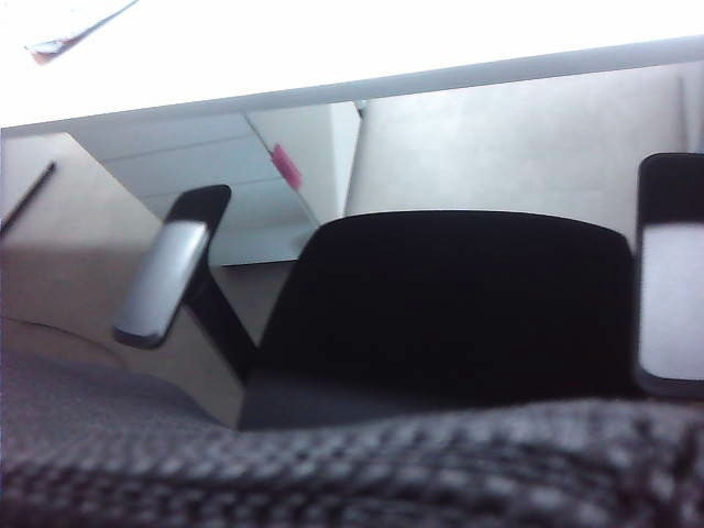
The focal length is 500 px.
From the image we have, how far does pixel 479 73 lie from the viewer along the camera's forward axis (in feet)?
1.469

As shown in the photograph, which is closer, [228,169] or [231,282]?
[228,169]

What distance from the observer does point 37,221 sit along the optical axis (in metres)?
2.070

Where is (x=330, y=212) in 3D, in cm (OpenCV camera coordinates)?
(-7.4, -13.3, 133.3)

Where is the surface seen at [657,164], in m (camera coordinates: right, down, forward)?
(0.287, -0.094, 0.483)

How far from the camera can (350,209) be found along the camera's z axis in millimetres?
1503

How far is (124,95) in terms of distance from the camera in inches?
25.80

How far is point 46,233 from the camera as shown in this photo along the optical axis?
200.0 centimetres

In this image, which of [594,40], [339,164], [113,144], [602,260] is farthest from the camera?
[339,164]

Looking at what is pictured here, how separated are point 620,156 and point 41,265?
1.982m

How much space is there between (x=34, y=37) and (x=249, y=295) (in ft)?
2.699

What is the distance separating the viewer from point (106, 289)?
1.692 meters

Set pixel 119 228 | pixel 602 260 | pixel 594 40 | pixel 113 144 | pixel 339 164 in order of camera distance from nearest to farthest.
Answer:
pixel 594 40 < pixel 602 260 < pixel 113 144 < pixel 339 164 < pixel 119 228

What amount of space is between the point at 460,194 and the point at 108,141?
2.888ft

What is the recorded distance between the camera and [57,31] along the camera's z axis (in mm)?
803

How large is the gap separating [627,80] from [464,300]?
1123 millimetres

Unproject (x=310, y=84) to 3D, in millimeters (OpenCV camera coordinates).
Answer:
(-49, -184, 518)

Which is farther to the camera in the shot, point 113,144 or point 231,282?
point 231,282

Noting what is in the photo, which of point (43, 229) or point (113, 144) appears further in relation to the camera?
point (43, 229)

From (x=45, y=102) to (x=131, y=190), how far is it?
0.504 meters

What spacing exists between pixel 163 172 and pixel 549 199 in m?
0.942

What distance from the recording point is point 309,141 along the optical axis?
4.106ft

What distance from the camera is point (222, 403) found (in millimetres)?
1328
